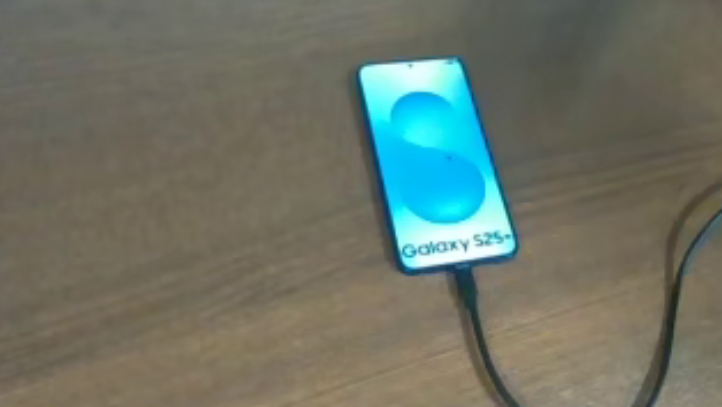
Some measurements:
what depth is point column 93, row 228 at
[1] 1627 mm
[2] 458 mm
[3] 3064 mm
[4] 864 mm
[2]
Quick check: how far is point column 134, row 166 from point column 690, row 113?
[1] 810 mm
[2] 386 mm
[2]
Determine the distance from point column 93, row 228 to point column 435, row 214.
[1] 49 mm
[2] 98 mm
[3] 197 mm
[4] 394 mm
[3]
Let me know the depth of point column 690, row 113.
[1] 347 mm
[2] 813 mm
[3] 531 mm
[3]
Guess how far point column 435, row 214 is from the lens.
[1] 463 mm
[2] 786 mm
[1]
